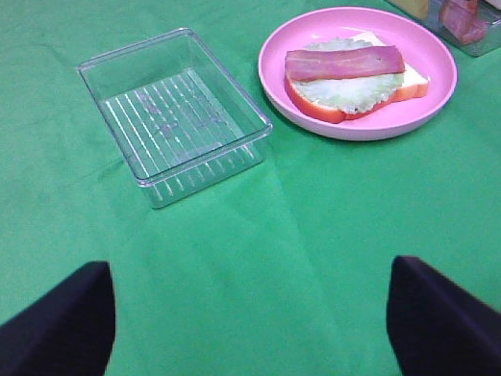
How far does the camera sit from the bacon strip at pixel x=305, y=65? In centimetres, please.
Approx. 51.3 cm

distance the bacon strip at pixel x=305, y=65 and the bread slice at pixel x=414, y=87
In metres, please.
Approx. 0.118 m

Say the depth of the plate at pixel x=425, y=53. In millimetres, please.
Approx. 544 mm

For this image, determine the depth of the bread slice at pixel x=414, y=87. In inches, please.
Approx. 19.9 in

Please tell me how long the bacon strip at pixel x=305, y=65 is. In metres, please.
Approx. 0.127 m

